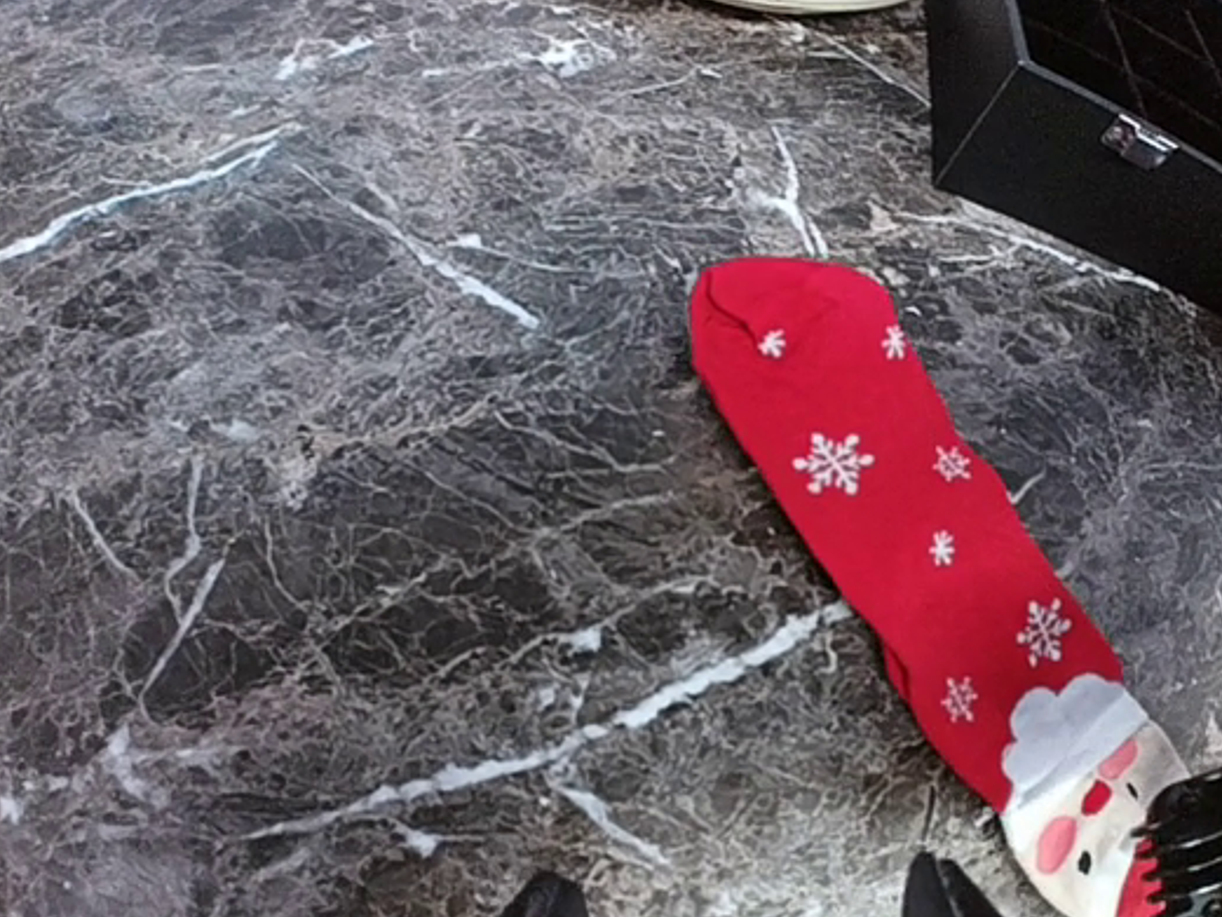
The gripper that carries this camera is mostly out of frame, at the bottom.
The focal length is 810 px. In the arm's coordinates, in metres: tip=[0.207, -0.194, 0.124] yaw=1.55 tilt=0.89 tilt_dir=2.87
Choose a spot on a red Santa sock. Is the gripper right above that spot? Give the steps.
Red Santa sock: at (901, 498)
Going straight down, the gripper lands at: (608, 861)
Gap right in the picture ≈ 0.088 m
Gap up in the picture ≈ 0.109 m
Picture right, in the arm's axes = (cos(yaw), sin(yaw)) = (cos(1.55), sin(1.55)) = (0.021, 1.000)
Picture up, in the arm's axes = (-sin(yaw), cos(yaw)) = (-1.000, 0.021)
Move = gap right × picture right + gap up × picture up = 0.088 × (0.021, 1.000) + 0.109 × (-1.000, 0.021) = (-0.107, 0.090) m
Goal = tip + move = (0.207, -0.194) + (-0.107, 0.090) = (0.100, -0.104) m
Length of the move = √((-0.107)² + 0.090²) = 0.140 m
Lined up (within 0.02 m)? 0.140 ≥ 0.02, so no
